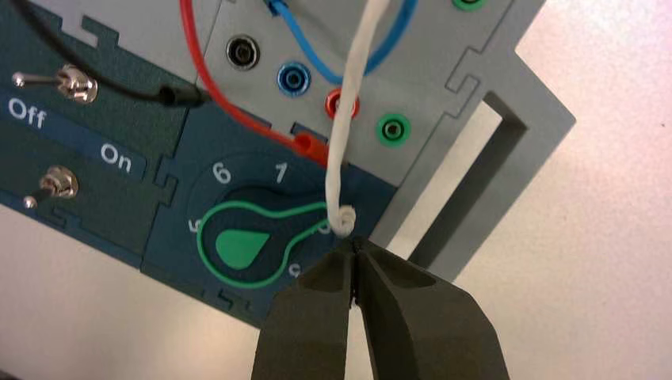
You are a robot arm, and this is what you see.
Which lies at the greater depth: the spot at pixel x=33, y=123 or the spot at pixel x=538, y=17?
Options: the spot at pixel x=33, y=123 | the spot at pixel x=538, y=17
the spot at pixel x=538, y=17
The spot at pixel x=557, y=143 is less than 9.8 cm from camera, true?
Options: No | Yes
No
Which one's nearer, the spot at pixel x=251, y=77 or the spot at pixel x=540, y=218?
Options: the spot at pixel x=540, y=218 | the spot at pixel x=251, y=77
the spot at pixel x=251, y=77
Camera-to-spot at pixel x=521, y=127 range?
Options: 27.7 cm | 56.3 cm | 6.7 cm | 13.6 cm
13.6 cm
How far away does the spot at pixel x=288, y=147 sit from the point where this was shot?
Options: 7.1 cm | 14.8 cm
14.8 cm
